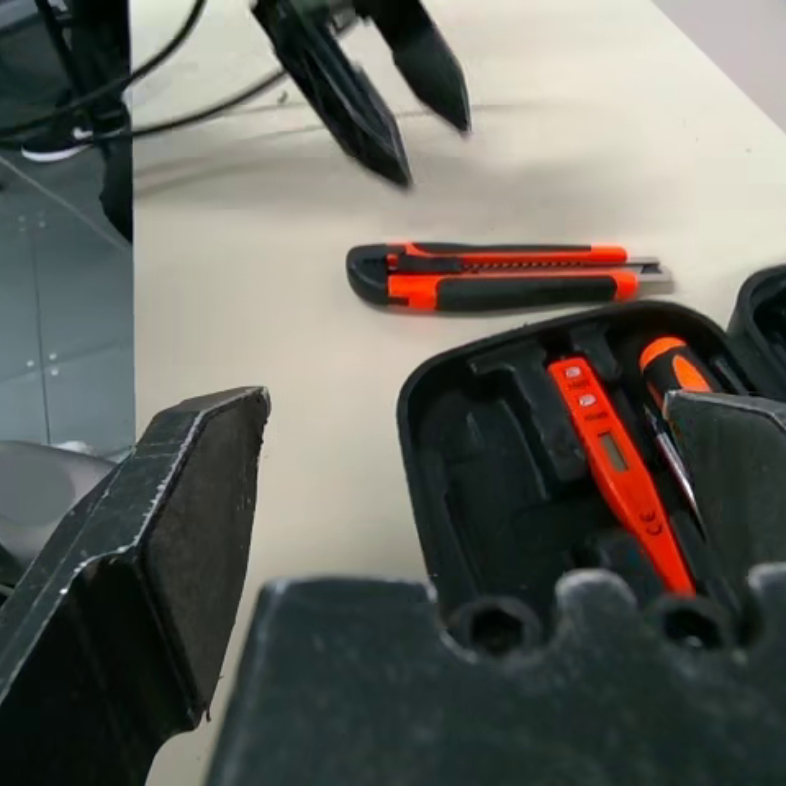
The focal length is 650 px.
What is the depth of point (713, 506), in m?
0.089
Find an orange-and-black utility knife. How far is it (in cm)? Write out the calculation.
Location: (428, 277)
Edges: (347, 275), (668, 281)
Span in the image = √((668 − 347)² + (281 − 275)²) = 321 px
Real span ≈ 15.3 cm
Distance = focal length × real span / span in the image = 650 × 15.3 / 321 = 31.0 cm
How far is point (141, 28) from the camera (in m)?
0.488
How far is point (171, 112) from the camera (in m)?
0.409
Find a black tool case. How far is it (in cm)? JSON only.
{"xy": [511, 514], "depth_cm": 24.0}
